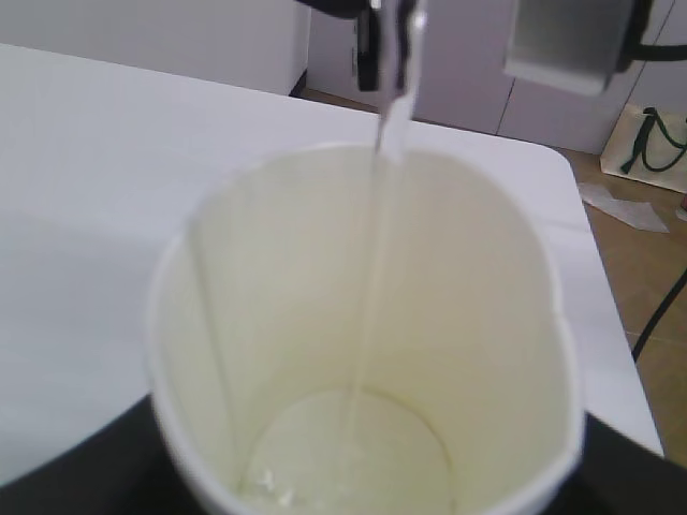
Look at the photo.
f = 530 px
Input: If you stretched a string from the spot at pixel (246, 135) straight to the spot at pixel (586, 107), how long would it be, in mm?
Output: 1889 mm
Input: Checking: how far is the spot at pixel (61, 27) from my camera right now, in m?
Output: 0.67 m
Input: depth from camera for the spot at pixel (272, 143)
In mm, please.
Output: 437 mm
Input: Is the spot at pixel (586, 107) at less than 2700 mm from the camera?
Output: yes
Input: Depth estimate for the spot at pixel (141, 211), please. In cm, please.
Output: 35 cm
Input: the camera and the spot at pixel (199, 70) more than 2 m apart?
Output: no
